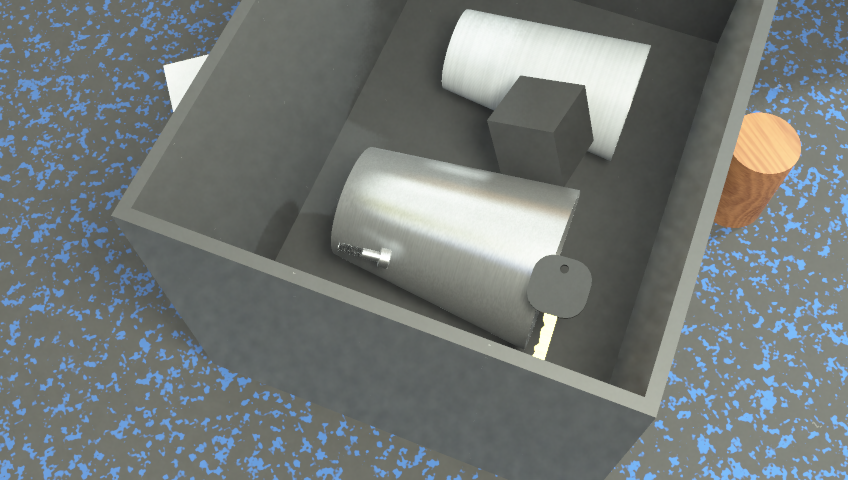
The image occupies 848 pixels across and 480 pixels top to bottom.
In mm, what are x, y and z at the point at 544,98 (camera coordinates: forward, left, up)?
(450, -59, 69)

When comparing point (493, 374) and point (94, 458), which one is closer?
point (493, 374)

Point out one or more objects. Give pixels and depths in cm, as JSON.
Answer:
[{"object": "cup", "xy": [545, 54], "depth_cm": 48.8}, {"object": "cylinder", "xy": [757, 168], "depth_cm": 46.0}]

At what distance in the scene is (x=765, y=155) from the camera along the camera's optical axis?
1.520 feet

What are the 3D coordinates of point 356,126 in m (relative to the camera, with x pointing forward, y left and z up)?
(0.541, 0.040, 0.067)

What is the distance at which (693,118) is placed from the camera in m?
0.54

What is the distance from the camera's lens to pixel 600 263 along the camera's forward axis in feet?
1.65

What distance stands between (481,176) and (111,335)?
215 mm

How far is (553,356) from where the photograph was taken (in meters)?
0.48

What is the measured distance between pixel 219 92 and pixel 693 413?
0.28 meters

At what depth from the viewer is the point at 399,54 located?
0.56 meters

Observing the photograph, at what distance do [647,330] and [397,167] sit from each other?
0.483 feet

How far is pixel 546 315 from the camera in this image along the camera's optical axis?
40.7cm

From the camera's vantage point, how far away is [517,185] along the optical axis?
0.44m

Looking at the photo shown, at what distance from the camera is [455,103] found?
21.55 inches

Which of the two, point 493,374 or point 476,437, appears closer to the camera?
point 493,374

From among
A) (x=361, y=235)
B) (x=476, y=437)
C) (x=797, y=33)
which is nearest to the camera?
(x=476, y=437)

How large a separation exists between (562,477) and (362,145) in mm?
226
